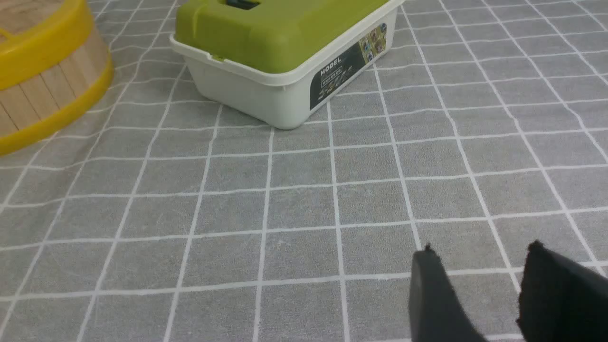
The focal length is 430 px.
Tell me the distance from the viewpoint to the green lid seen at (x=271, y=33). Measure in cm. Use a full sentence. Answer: The green lid seen at (x=271, y=33) appears at a camera distance of 30.7 cm.
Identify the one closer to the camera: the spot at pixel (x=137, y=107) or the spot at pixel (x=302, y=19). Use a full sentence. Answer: Between the spot at pixel (x=137, y=107) and the spot at pixel (x=302, y=19), the lens is nearest to the spot at pixel (x=302, y=19).
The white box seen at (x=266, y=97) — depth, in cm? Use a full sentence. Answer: The white box seen at (x=266, y=97) lies at roughly 34.6 cm from the camera.
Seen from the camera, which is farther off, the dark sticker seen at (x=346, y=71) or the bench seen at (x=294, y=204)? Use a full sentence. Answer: Of the two, the dark sticker seen at (x=346, y=71) and the bench seen at (x=294, y=204), the farther is the dark sticker.
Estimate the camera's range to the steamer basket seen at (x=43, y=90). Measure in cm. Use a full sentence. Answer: Measured from the camera, the steamer basket seen at (x=43, y=90) is 38.4 cm away.
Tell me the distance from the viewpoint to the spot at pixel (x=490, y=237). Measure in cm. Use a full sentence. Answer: From the lens, the spot at pixel (x=490, y=237) is about 26.5 cm away.
